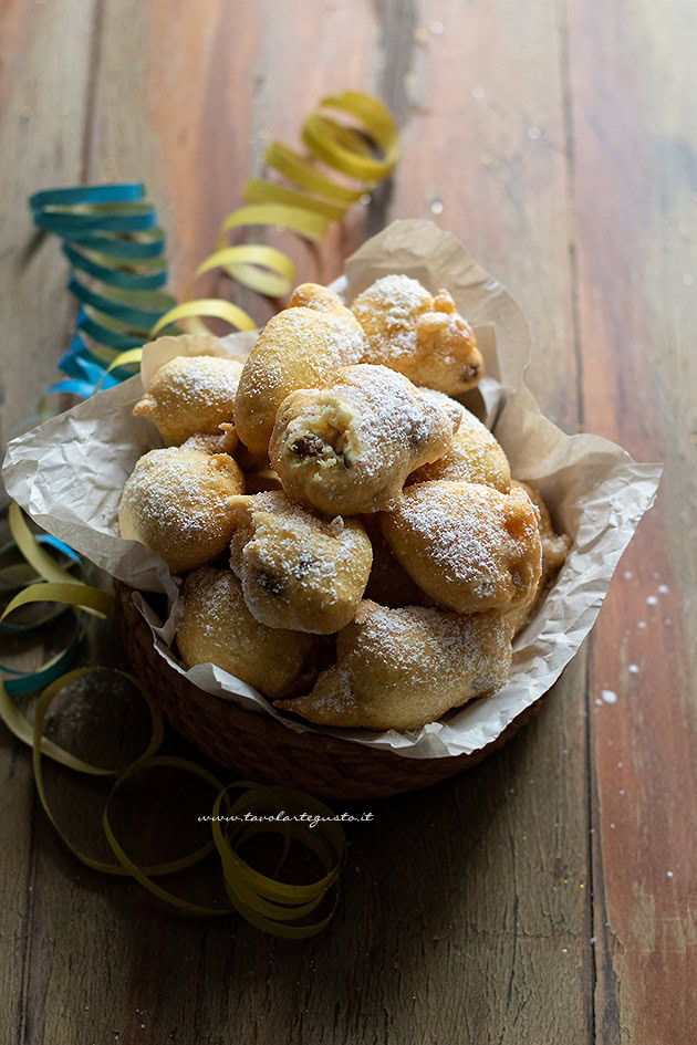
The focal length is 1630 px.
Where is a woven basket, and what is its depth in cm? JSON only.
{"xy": [272, 738], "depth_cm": 50.2}
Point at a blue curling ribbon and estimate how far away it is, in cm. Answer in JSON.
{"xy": [106, 277], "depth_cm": 65.0}
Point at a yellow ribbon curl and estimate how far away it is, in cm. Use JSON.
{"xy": [292, 206], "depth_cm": 68.0}
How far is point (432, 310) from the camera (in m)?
0.540
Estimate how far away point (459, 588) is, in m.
0.490
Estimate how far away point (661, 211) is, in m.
0.698
